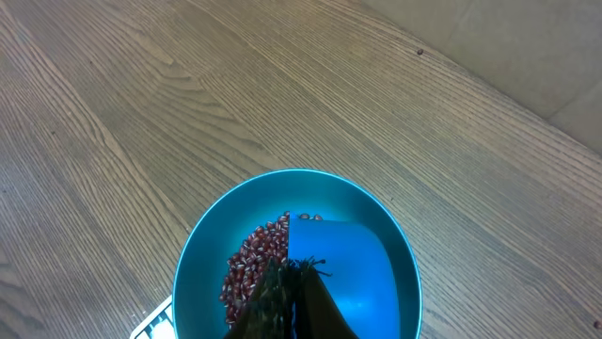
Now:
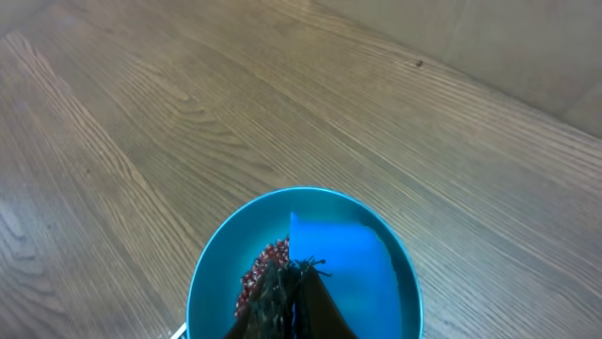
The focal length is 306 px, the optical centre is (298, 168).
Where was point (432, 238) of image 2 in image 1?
[420, 229]
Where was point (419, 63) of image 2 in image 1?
[420, 51]
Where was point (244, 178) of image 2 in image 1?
[231, 154]
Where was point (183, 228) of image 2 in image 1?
[163, 202]
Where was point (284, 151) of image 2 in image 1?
[276, 128]
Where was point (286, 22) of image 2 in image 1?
out of view
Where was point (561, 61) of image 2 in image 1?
[560, 64]
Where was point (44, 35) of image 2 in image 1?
out of view
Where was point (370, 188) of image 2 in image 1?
[362, 175]
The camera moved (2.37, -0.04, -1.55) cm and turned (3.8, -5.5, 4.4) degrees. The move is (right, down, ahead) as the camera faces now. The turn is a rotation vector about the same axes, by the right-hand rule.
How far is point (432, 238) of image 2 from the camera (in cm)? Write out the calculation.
In image 1: (420, 229)
Lens distortion: small
Corrected for the turn = (420, 229) rotated by (-3.8, 5.5, -4.4) degrees = (463, 242)
Parallax in x = 463 - 432 = 31 px
Pixels from centre = 463 - 298 = 165 px
Depth = (focal length × move right - pixels from centre × move ahead) / parallax = (306 × 2.37 - 165 × (-1.55)) / 31 = (725.22 - (-255.75)) / 31 = 980.97 / 31 = 31.6 cm
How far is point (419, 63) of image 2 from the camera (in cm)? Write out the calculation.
In image 1: (420, 51)
Lens distortion: small
Corrected for the turn = (420, 51) rotated by (-3.8, 5.5, -4.4) degrees = (443, 59)
Parallax in x = 443 - 419 = 24 px
Pixels from centre = 443 - 298 = 145 px
Depth = (focal length × move right - pixels from centre × move ahead) / parallax = (306 × 2.37 - 145 × (-1.55)) / 24 = (725.22 - (-224.75)) / 24 = 949.97 / 24 = 39.6 cm
